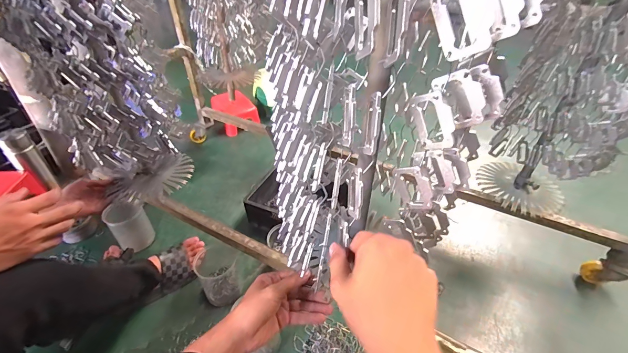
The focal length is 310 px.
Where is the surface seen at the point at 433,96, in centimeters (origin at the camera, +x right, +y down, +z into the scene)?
(10.3, -6.9, 27.0)

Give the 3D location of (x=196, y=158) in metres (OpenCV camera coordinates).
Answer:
(-0.521, -0.080, 1.378)

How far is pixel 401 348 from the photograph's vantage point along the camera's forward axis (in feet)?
0.79

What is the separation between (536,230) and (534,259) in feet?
0.37

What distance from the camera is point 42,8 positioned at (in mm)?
494

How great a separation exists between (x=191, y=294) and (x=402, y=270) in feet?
2.44

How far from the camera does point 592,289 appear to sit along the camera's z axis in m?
0.87

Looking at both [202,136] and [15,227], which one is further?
[202,136]

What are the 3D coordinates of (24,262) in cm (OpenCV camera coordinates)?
(-39.1, 11.7, 42.2)

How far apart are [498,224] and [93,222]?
1.33 metres

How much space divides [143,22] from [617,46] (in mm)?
832

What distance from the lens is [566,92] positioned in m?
0.59

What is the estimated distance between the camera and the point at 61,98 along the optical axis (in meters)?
0.66

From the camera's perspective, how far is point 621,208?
1.10 metres

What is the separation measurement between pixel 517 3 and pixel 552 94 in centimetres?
51.0

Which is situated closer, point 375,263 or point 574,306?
point 375,263

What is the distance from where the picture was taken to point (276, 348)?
0.73 metres

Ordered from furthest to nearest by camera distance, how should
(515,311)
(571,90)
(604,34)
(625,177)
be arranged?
(625,177), (515,311), (571,90), (604,34)

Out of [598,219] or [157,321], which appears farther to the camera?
[598,219]

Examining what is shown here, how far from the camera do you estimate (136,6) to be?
1.937 feet

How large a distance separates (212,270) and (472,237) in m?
0.83

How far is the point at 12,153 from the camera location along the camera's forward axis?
1064 millimetres

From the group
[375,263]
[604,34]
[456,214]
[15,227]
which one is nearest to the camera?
[375,263]
